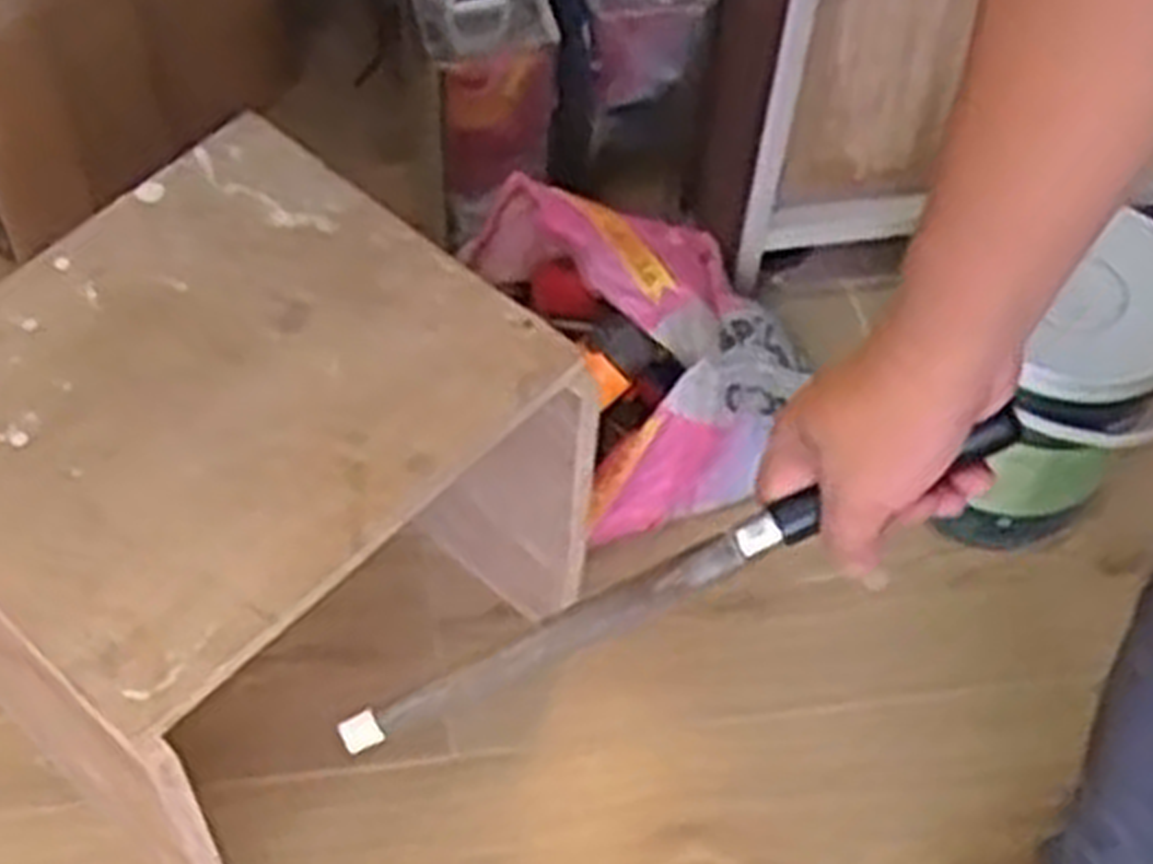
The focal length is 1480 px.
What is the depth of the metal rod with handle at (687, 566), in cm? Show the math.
Edges: (339, 737), (1017, 416)
True size ≈ 34.0 cm
Apparent size = sqrt((1017 - 339)^2 + (737 - 416)^2) = 750 px
Distance = focal length * true size / apparent size = 1480 * 34.0 / 750 = 67.1 cm
